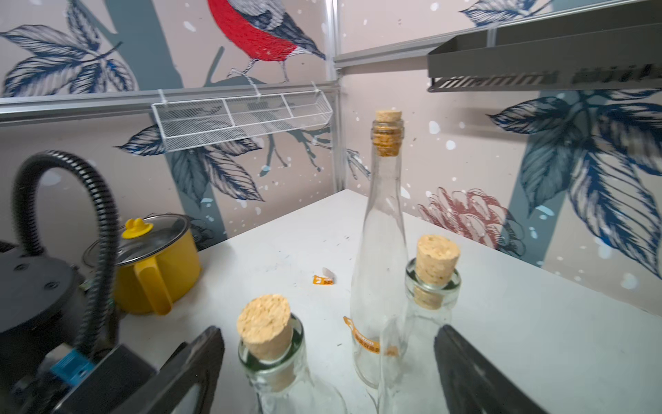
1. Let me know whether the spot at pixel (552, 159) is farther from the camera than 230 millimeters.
yes
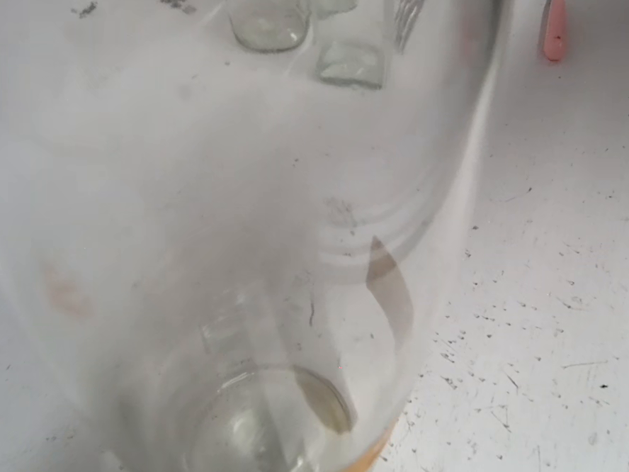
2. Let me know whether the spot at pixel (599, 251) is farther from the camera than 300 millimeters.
no
